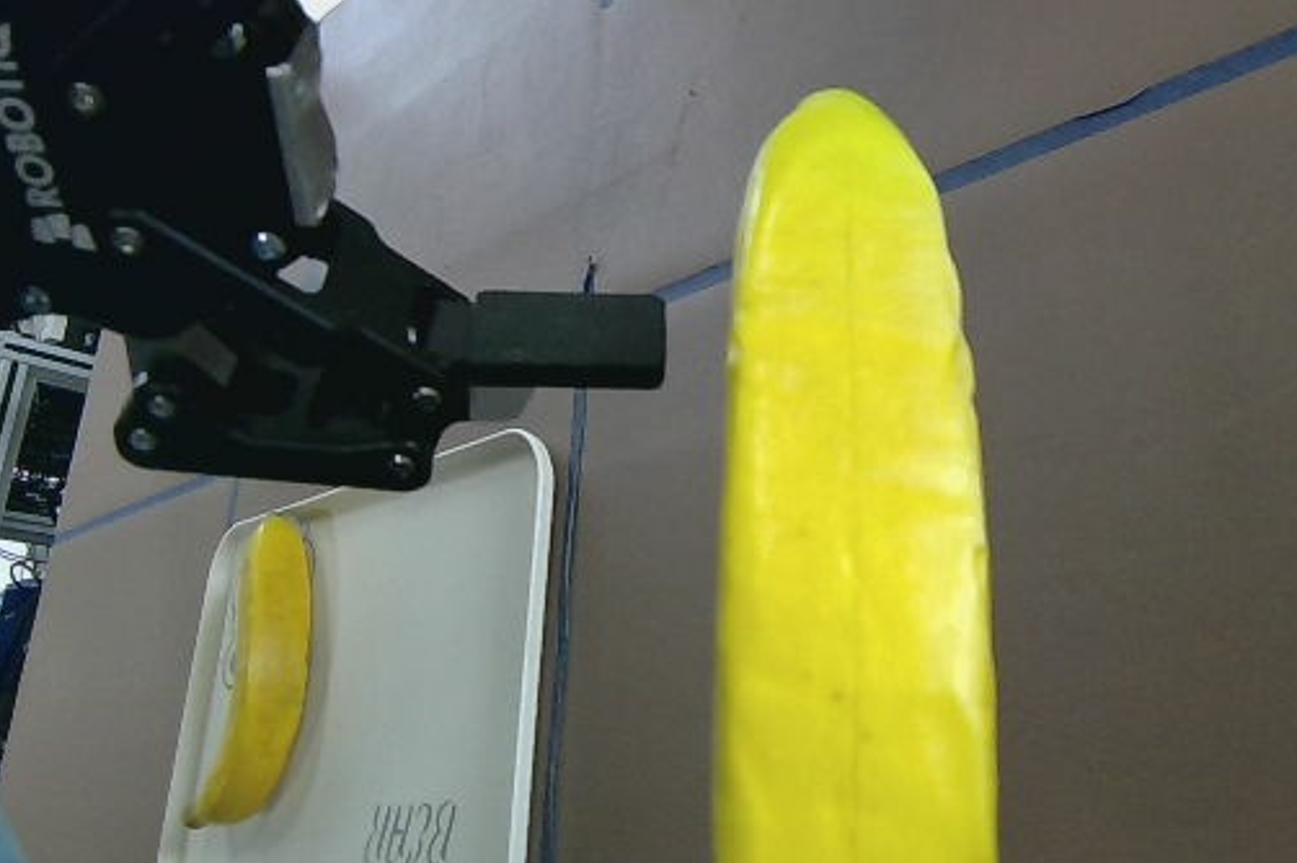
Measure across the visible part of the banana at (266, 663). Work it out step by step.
True span ≈ 17.7 cm
Endpoints: (232, 824), (296, 525)
Span in pixels = √((296 − 232)² + (824 − 525)²) = 306 px
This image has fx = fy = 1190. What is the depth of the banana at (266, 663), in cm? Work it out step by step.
Distance from the camera = focal length × true span / span in pixels = 1190 × 17.7 / 306 = 68.8 cm
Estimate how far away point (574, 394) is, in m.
0.617
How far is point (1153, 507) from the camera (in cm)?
37.9
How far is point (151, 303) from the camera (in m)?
0.241
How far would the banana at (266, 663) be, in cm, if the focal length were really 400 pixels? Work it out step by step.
Distance from the camera = focal length × true span / span in pixels = 400 × 17.7 / 306 = 23.1 cm
